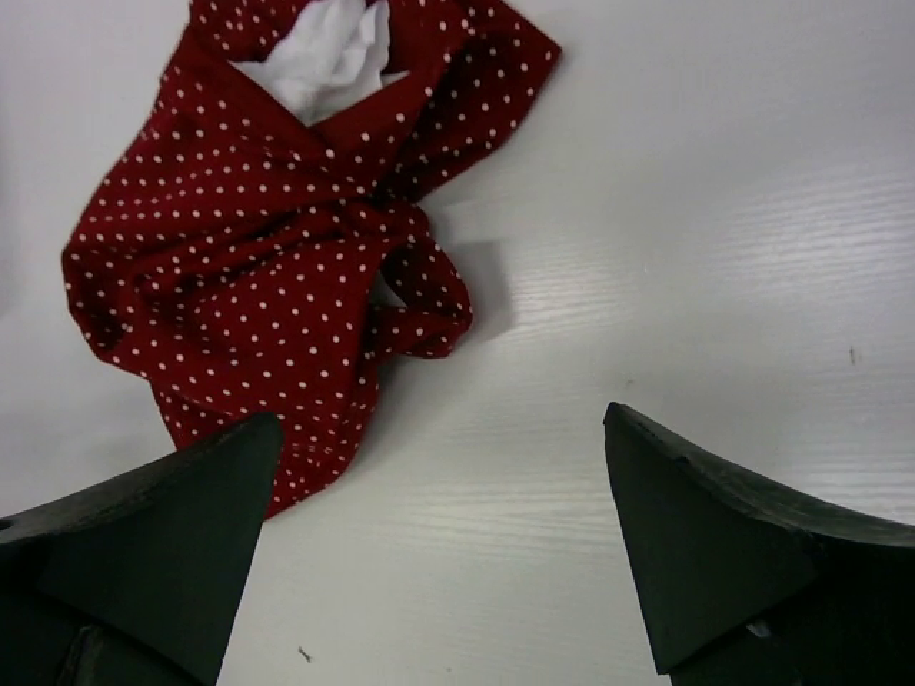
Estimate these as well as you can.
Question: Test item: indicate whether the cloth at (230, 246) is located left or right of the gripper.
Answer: left

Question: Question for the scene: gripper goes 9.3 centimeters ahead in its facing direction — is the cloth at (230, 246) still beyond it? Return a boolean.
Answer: True

